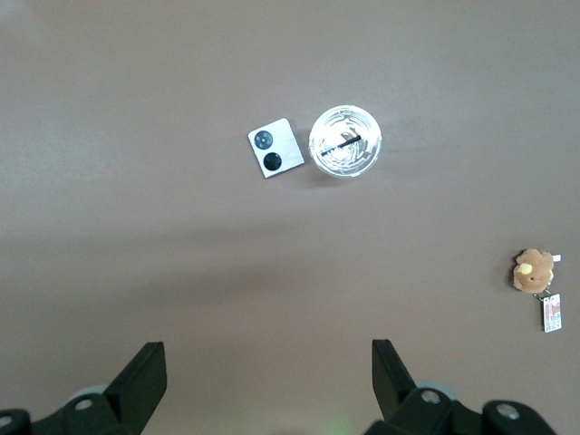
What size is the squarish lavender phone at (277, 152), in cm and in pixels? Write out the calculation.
True size ≈ 8.5 cm
Edge pixels: (266, 125), (285, 170)
Size in the image = √((285 − 266)² + (170 − 125)²) = 49 px
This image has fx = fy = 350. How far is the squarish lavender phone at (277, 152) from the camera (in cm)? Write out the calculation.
Depth = focal length × true size / size in the image = 350 × 8.5 / 49 = 60.7 cm
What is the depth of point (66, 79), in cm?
61.3
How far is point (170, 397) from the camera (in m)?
0.701
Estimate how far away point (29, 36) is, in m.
0.604
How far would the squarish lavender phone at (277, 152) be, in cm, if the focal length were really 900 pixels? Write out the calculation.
Depth = focal length × true size / size in the image = 900 × 8.5 / 49 = 156.1 cm
